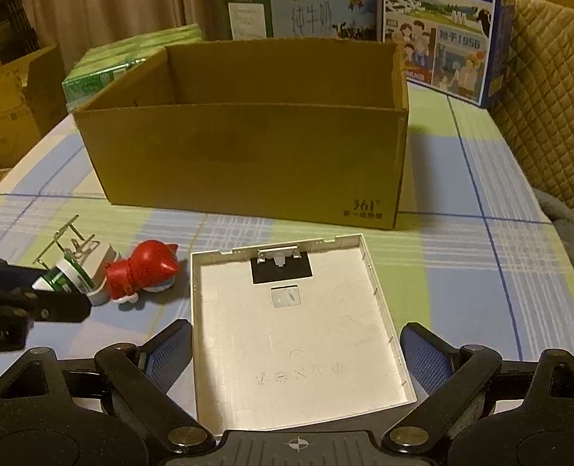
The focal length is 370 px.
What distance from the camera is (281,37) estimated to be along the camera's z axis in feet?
1.723

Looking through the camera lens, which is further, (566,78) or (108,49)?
(108,49)

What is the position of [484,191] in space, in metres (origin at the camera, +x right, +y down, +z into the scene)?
(0.230, -0.049, 0.398)

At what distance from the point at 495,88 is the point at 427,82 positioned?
0.416ft

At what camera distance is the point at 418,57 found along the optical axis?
59.5cm

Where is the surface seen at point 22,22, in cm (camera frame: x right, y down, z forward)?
(-141.9, -112.3, 141.7)

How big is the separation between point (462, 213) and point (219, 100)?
37.2cm

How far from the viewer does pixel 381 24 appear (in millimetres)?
613

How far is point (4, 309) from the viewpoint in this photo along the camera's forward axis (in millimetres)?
134

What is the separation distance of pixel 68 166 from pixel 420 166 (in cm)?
50.8

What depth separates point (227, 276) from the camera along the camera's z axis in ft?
0.529

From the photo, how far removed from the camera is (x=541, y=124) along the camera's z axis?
0.633 metres

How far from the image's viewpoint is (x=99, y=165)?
38.7 cm

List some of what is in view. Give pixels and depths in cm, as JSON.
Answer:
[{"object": "white tray", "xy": [299, 332], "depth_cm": 14.5}]

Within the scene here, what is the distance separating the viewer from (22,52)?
1.465 m

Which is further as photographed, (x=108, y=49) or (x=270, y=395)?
(x=108, y=49)

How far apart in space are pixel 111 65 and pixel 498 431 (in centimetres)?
70.5
